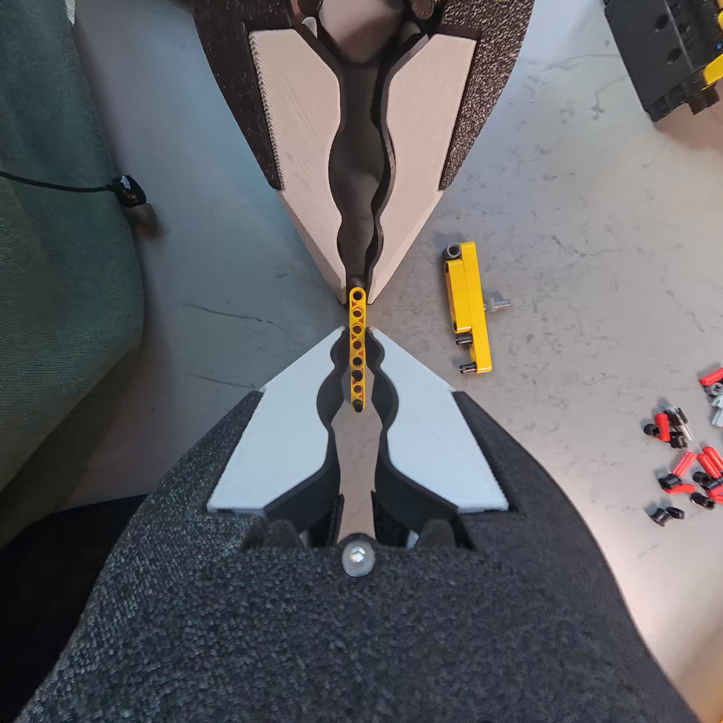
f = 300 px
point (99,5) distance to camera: 15.1 centimeters
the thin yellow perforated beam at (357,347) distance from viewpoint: 15.0 centimeters
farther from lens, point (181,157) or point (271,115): point (181,157)
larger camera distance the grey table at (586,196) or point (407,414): the grey table at (586,196)
